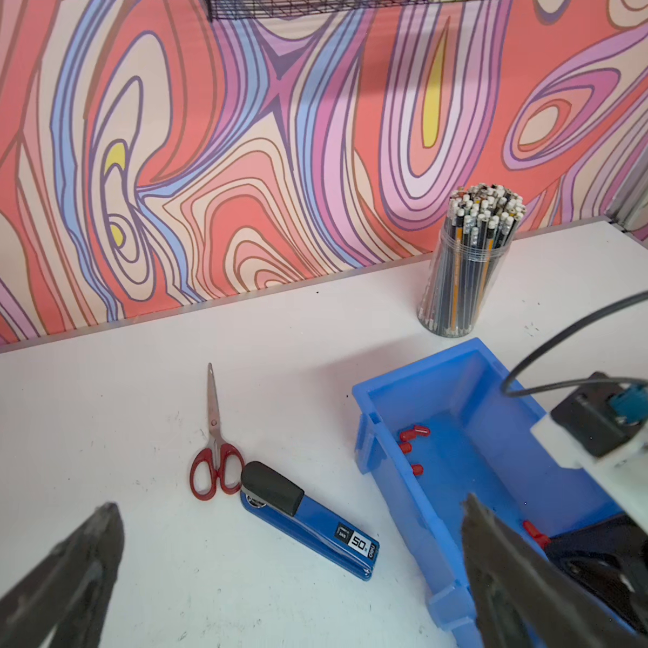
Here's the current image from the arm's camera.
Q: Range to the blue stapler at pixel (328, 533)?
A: Around 341 millimetres
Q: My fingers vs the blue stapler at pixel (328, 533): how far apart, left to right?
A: 38 millimetres to the right
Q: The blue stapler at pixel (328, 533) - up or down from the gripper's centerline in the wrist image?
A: Down
